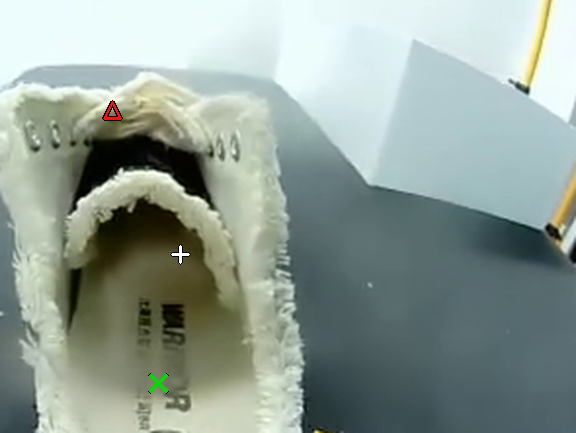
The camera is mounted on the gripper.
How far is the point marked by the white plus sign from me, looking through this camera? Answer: The camera's distance to the point marked by the white plus sign comes out to 0.159 meters.
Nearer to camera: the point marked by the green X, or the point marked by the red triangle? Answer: In the depth comparison of the point marked by the green X and the point marked by the red triangle, the closer one is the point marked by the green X.
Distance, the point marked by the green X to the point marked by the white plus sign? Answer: Measured in 3D, the distance from the point marked by the green X to the point marked by the white plus sign is 0.054 meters.
